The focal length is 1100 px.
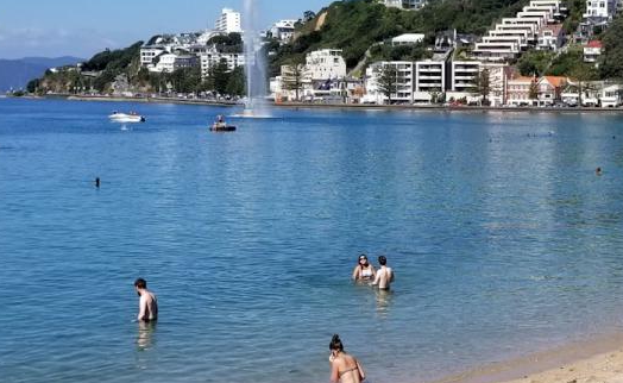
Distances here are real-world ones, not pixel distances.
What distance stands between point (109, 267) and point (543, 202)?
20465 mm

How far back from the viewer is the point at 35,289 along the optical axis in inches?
1014

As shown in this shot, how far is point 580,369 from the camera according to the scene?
1609 cm

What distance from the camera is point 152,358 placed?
1822 cm

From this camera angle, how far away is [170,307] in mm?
22907

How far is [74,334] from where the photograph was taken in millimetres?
20467

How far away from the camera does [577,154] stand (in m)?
75.6

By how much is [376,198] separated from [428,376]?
3016 centimetres

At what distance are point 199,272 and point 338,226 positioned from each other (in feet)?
31.7

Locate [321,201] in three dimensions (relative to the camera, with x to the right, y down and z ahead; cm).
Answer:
(46, 42, 4571)

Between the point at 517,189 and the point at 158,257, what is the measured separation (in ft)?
77.0

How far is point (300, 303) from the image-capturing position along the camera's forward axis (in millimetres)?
22652

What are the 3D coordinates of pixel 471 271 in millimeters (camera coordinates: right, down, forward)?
(3886, 1961, 26557)

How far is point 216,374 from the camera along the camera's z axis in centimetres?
1701

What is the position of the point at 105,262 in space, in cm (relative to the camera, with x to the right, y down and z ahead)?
(-529, 186, 2991)

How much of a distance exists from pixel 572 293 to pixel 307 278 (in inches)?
248

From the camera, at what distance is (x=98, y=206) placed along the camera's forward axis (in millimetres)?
45972

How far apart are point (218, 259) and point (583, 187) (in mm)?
25360
